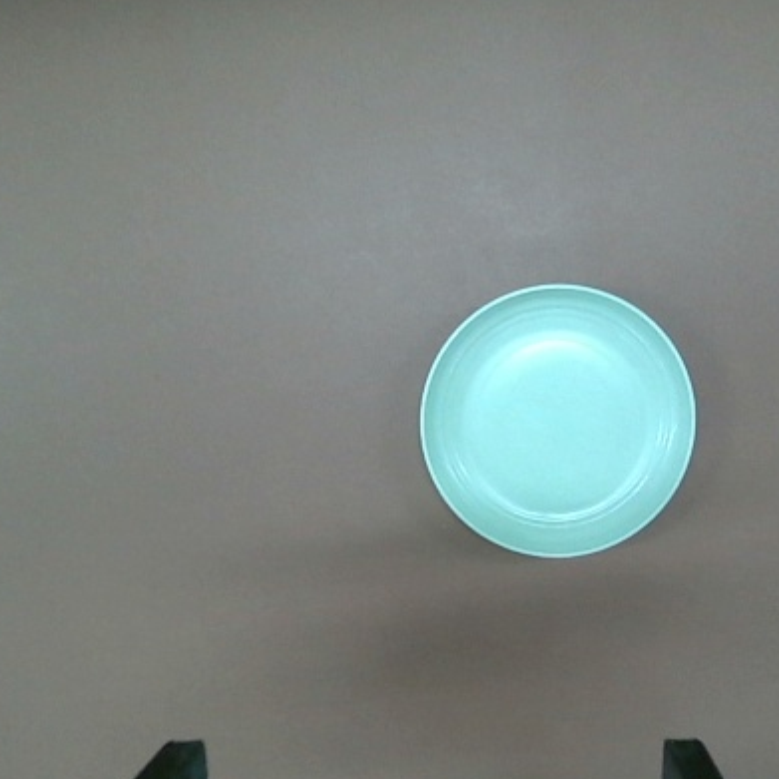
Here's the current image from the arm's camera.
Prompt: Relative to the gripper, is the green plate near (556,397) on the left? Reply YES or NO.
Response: NO

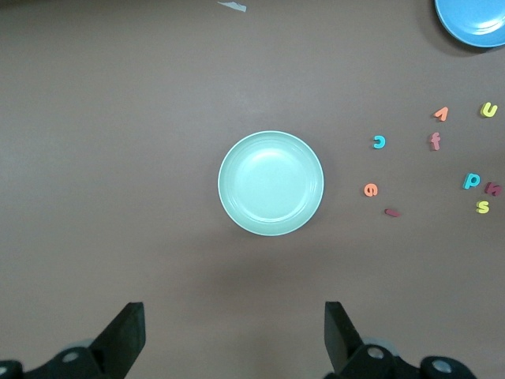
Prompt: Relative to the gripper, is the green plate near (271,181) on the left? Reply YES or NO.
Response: NO

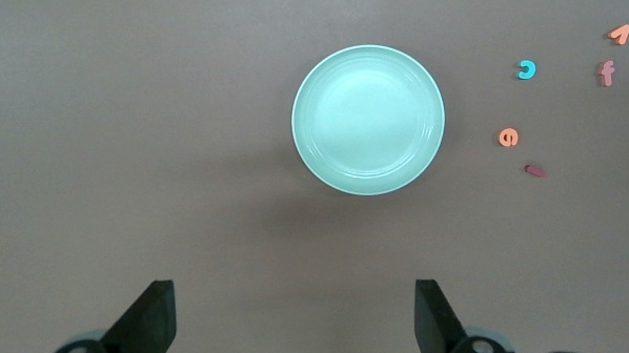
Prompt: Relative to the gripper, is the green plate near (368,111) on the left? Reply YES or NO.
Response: NO

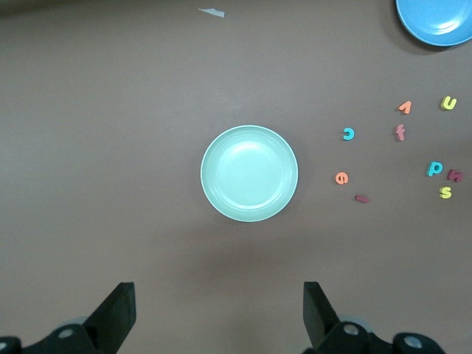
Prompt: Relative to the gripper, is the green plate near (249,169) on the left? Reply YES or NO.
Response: NO

